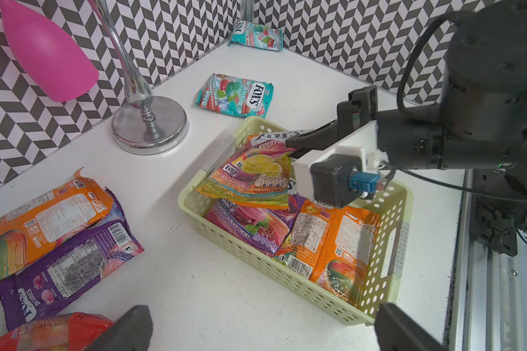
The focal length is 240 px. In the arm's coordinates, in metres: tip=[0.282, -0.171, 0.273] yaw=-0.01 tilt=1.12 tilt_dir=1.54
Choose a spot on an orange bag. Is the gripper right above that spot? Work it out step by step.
Orange bag: pixel (39, 225)
Where the gripper would land: (241, 349)
Error right in the image ≈ -0.280 m
Error up in the image ≈ 0.127 m
Image right, in the arm's axes = (cos(yaw), sin(yaw)) = (cos(-0.01), sin(-0.01)) = (1.000, -0.010)
Image up, in the arm's axes = (-sin(yaw), cos(yaw)) = (0.010, 1.000)
Move = error right × image right + error up × image up = -0.280 × (1.000, -0.010) + 0.127 × (0.010, 1.000) = (-0.279, 0.130) m
Target = tip + move = (0.282, -0.171) + (-0.279, 0.130) = (0.003, -0.041) m
Length of the move = √((-0.279)² + 0.130²) = 0.308 m
Lined up (within 0.02 m)? 0.308 ≥ 0.02, so no
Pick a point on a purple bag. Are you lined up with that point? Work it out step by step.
Purple bag: pixel (37, 291)
Where the gripper would land: (241, 349)
Error right in the image ≈ -0.265 m
Error up in the image ≈ 0.055 m
Image right, in the arm's axes = (cos(yaw), sin(yaw)) = (cos(-0.01), sin(-0.01)) = (1.000, -0.010)
Image up, in the arm's axes = (-sin(yaw), cos(yaw)) = (0.010, 1.000)
Move = error right × image right + error up × image up = -0.265 × (1.000, -0.010) + 0.055 × (0.010, 1.000) = (-0.264, 0.058) m
Target = tip + move = (0.282, -0.171) + (-0.264, 0.058) = (0.018, -0.113) m
Length of the move = √((-0.264)² + 0.058²) = 0.270 m
Lined up (within 0.02 m)? 0.270 ≥ 0.02, so no
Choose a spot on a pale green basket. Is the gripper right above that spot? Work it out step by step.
Pale green basket: pixel (392, 203)
Where the gripper would land: (241, 349)
Error right in the image ≈ 0.237 m
Error up in the image ≈ 0.177 m
Image right, in the arm's axes = (cos(yaw), sin(yaw)) = (cos(-0.01), sin(-0.01)) = (1.000, -0.010)
Image up, in the arm's axes = (-sin(yaw), cos(yaw)) = (0.010, 1.000)
Move = error right × image right + error up × image up = 0.237 × (1.000, -0.010) + 0.177 × (0.010, 1.000) = (0.239, 0.175) m
Target = tip + move = (0.282, -0.171) + (0.239, 0.175) = (0.521, 0.004) m
Length of the move = √(0.239² + 0.175²) = 0.296 m
Lined up (within 0.02 m)? 0.296 ≥ 0.02, so no
